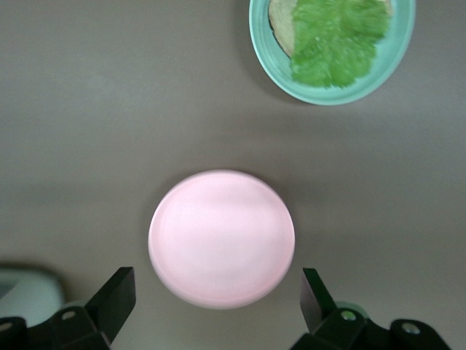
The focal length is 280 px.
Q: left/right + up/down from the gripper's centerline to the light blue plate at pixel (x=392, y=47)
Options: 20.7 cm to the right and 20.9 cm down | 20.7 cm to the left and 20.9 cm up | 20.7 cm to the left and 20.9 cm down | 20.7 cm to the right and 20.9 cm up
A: 20.7 cm to the right and 20.9 cm up
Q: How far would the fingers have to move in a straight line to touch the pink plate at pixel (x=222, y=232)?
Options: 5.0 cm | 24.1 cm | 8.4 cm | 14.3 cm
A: 24.1 cm
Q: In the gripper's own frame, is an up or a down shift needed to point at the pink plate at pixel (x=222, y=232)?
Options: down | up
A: down
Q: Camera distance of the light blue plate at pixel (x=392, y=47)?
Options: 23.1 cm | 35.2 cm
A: 35.2 cm
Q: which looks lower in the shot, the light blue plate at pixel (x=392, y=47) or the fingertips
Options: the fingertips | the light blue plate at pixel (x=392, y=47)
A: the fingertips
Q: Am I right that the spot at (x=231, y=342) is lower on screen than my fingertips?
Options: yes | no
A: yes
